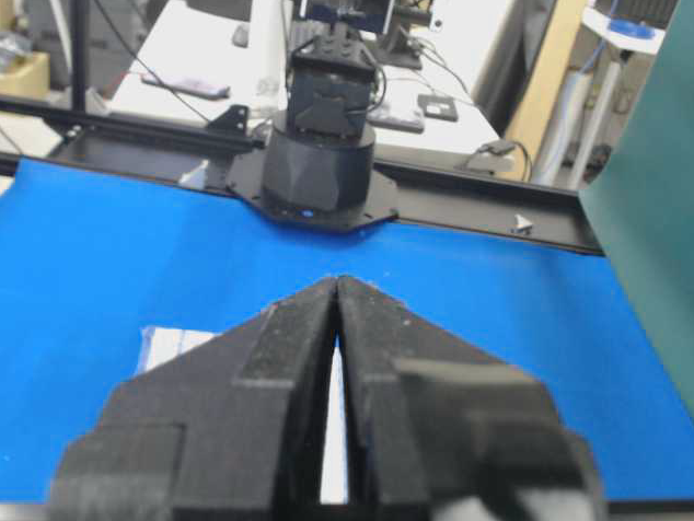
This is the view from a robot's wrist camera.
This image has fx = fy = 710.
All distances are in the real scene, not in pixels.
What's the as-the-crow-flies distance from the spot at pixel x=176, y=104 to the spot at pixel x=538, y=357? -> 24.6 inches
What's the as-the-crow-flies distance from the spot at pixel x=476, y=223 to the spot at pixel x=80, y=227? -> 16.4 inches
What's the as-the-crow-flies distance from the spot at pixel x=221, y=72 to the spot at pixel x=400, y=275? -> 24.1 inches
